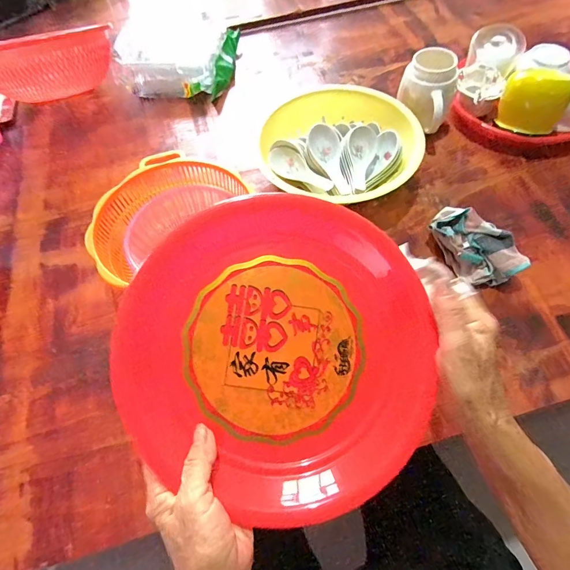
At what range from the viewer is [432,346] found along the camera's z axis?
1.017 feet

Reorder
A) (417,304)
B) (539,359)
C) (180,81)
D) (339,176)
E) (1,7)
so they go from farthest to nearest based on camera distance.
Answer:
(1,7), (180,81), (339,176), (539,359), (417,304)

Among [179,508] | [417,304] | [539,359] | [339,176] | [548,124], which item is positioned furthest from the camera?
[548,124]

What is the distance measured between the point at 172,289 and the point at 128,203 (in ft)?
0.962

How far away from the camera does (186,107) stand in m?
0.729

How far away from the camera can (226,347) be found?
12.69 inches

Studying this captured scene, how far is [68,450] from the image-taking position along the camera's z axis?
43.1cm

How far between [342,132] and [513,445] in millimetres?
498

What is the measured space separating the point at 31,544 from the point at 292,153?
58.2 cm

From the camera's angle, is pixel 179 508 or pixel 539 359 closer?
pixel 179 508

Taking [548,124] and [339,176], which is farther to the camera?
[548,124]

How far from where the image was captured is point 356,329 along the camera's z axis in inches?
13.06

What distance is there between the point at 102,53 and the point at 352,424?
2.636 ft

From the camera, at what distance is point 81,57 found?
0.709 m

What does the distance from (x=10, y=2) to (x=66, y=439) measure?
1105 mm

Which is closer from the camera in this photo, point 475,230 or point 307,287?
point 307,287

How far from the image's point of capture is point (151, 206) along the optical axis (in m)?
0.549

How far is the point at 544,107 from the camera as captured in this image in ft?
1.900

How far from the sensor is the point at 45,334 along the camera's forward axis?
0.507 m

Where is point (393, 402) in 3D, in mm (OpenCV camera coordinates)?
(92, 100, 317)

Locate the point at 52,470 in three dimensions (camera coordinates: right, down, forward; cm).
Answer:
(-26.1, 20.8, 42.0)

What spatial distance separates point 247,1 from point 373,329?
92.4 cm

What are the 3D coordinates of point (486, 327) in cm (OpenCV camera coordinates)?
(16.0, 3.4, 29.8)
